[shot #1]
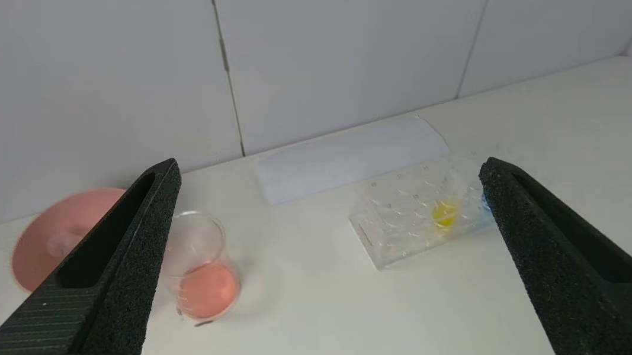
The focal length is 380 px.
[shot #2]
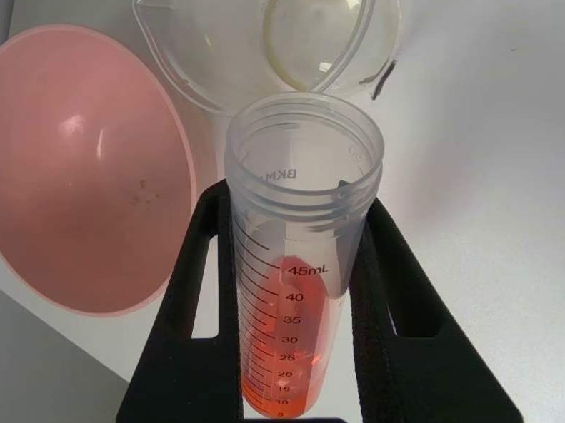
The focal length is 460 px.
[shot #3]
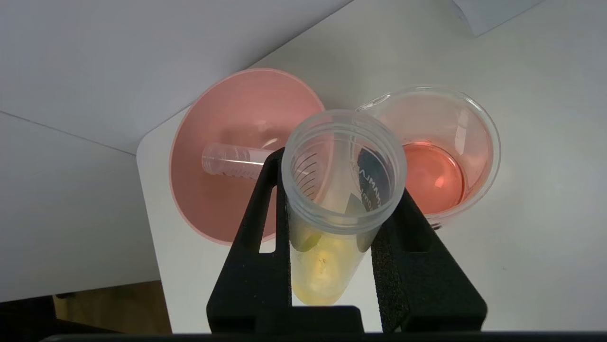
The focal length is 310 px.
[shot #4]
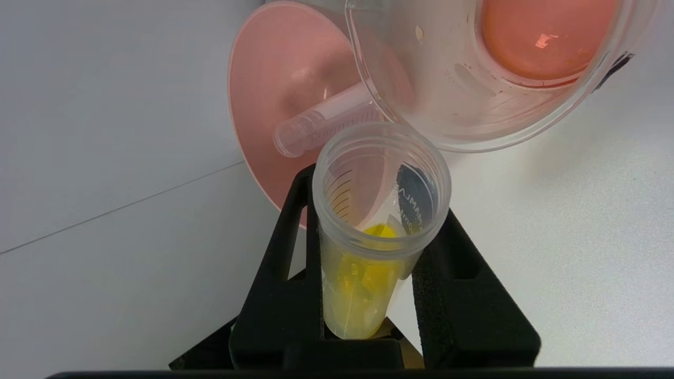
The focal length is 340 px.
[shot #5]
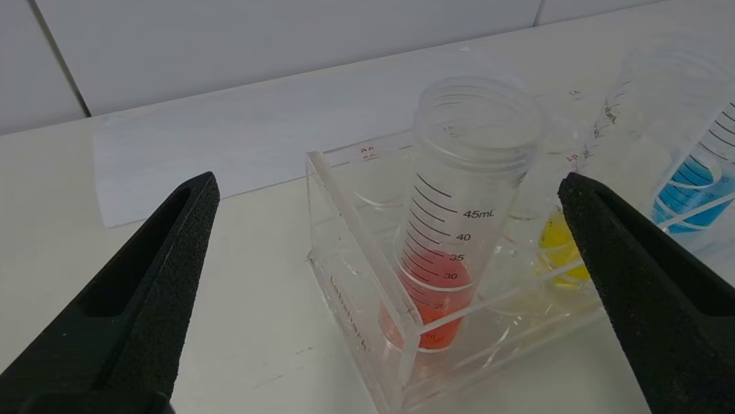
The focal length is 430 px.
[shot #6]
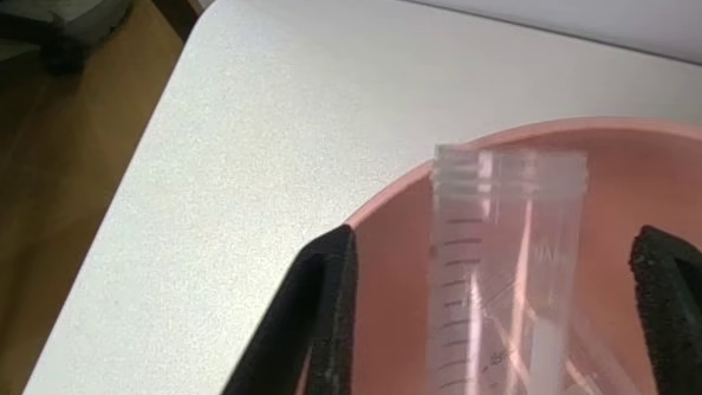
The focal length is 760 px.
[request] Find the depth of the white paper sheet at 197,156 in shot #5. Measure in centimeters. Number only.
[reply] 27.0
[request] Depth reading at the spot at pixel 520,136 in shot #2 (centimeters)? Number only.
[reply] 22.9
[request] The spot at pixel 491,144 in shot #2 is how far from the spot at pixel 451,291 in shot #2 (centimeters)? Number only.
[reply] 8.1
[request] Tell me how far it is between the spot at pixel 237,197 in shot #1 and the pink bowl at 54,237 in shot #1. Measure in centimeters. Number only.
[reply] 23.4
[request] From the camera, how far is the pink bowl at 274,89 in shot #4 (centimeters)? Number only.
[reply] 27.1
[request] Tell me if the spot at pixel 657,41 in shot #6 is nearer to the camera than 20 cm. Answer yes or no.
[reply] no
